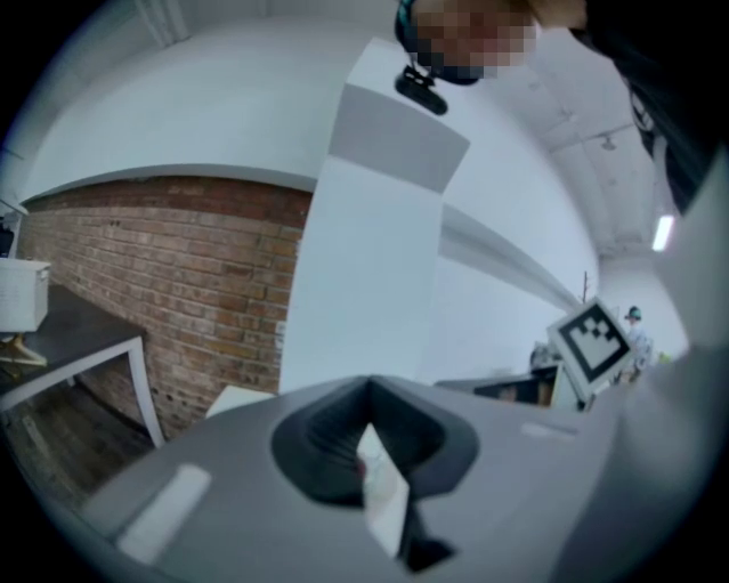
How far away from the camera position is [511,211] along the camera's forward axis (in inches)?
27.43

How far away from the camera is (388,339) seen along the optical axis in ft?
1.62

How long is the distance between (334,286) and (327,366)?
225 millimetres

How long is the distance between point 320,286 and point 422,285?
30.7 cm

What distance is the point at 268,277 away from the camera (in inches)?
22.76

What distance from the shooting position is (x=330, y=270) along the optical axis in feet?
1.47

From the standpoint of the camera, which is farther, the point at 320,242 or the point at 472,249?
the point at 472,249

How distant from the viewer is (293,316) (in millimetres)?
428

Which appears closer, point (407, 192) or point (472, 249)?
point (407, 192)

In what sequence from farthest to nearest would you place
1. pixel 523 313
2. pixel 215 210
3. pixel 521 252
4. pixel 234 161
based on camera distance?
pixel 523 313 > pixel 521 252 > pixel 215 210 > pixel 234 161

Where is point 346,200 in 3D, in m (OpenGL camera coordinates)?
(-0.052, 0.257, -0.447)

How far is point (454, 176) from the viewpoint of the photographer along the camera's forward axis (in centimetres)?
57.7

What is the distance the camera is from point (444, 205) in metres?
0.58

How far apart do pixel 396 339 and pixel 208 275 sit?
0.71 m

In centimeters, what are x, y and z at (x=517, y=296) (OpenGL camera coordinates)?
(106.8, -3.5, -96.1)

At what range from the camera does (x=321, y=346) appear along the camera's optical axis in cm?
44.8

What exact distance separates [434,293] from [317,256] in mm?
553
